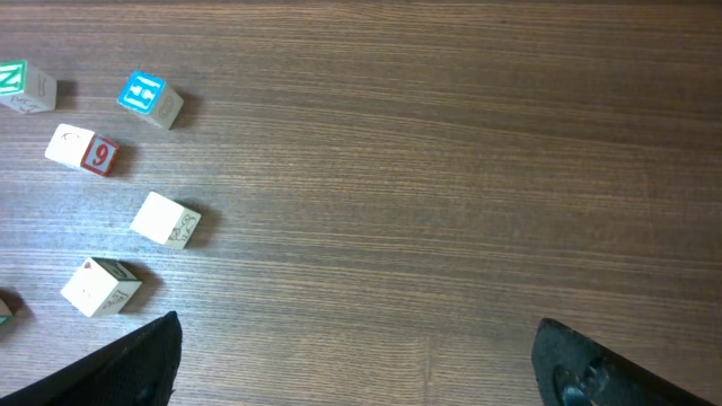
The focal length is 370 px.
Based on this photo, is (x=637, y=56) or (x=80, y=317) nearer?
(x=80, y=317)

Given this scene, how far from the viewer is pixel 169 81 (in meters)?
0.323

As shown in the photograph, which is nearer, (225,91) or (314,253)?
(314,253)

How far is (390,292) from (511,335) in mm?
92

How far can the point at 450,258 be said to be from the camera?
10.92 inches

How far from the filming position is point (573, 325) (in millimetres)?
263

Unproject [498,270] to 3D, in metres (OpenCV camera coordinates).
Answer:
(0.105, 0.051, 0.274)

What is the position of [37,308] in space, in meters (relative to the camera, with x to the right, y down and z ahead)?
(-0.246, 0.082, 0.279)

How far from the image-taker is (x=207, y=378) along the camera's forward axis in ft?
0.861

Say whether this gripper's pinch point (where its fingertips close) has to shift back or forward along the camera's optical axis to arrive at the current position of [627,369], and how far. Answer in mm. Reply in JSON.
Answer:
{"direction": "back", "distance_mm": 29}

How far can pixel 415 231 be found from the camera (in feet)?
0.929

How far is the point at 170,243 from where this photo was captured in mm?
263

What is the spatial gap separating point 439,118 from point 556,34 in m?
0.136

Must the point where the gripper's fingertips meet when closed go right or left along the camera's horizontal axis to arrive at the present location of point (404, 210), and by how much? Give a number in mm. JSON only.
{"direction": "right", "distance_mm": 37}

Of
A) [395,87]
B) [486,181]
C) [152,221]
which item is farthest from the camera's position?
[395,87]

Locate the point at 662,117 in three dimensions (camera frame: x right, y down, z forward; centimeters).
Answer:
(25.2, -6.9, 30.0)

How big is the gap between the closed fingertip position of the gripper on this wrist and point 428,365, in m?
0.191

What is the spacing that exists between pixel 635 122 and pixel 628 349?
179mm

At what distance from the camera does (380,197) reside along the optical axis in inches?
11.44

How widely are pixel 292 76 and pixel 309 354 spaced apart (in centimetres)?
22.9

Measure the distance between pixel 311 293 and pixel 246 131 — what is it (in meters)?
0.146

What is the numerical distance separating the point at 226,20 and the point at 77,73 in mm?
142

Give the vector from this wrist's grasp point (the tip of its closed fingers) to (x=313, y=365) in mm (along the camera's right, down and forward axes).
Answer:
(-32, 83, 168)

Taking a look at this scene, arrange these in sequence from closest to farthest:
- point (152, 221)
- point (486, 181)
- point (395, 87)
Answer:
point (152, 221), point (486, 181), point (395, 87)

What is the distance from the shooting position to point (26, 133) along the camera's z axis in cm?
31.5

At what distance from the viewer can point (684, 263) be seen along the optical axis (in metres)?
0.271
